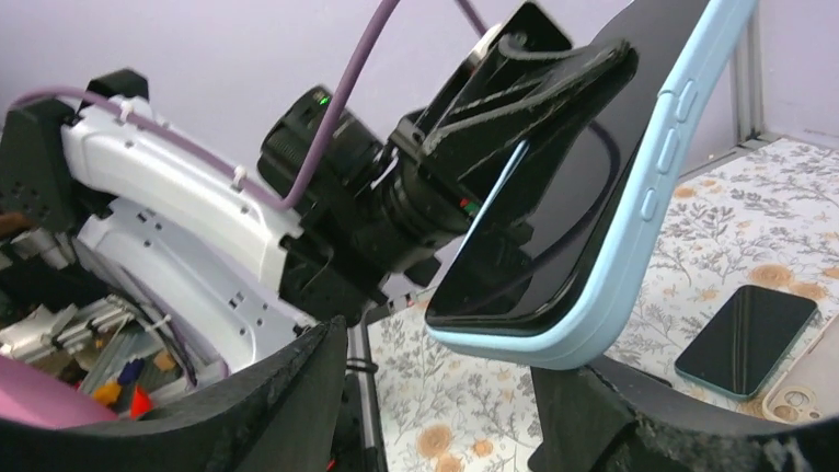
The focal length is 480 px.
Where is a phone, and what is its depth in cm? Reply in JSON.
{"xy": [728, 360], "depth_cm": 43.4}
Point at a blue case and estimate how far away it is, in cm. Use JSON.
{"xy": [561, 349], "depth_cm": 9.5}
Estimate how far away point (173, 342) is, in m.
0.756
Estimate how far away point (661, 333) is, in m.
0.503
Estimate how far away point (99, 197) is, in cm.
36.9
